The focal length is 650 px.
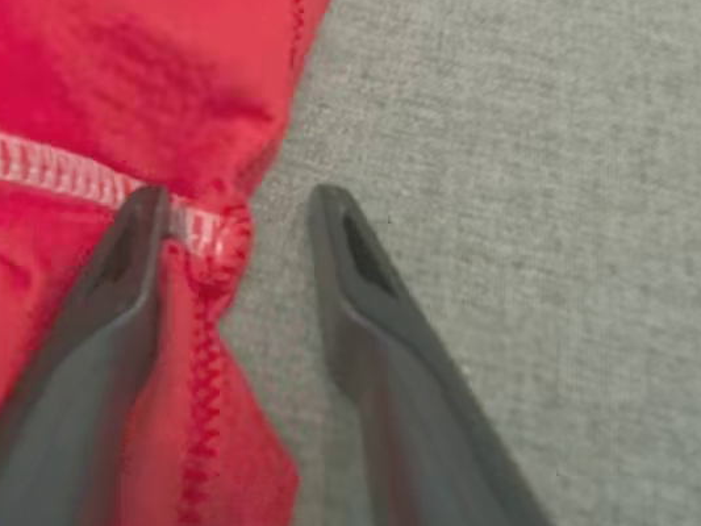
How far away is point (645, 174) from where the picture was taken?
10.8 centimetres

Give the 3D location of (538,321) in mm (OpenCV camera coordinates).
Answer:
(25, 8, 98)

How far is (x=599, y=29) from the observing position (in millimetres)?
116

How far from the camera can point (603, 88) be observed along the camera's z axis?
0.368 ft

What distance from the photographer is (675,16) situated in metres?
0.119

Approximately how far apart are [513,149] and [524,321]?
1.08 inches

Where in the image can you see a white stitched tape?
(36, 166)

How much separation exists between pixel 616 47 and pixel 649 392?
0.057 metres

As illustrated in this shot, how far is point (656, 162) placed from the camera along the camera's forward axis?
0.358 ft

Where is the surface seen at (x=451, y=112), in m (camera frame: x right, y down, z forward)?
(0.016, -0.024, 0.106)

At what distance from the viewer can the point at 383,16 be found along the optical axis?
0.360 ft

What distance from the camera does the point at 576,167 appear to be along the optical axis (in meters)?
0.107

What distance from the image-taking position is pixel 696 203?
0.356 feet

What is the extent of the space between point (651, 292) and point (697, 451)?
0.070 feet
